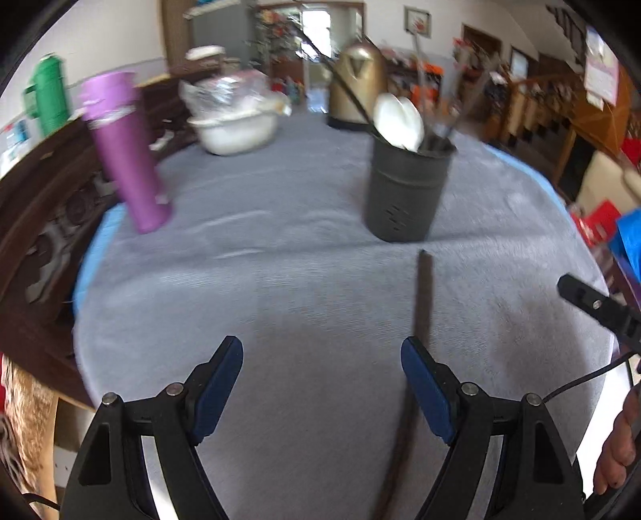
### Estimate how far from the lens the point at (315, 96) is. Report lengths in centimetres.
Approximately 349.4 cm

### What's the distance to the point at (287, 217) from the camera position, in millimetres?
Approximately 282 mm

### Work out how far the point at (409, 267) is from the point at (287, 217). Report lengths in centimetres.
Approximately 14.8 cm

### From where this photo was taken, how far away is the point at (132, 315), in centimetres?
Approximately 19.8 cm

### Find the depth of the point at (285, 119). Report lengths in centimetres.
Approximately 56.7 cm

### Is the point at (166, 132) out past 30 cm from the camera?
Yes

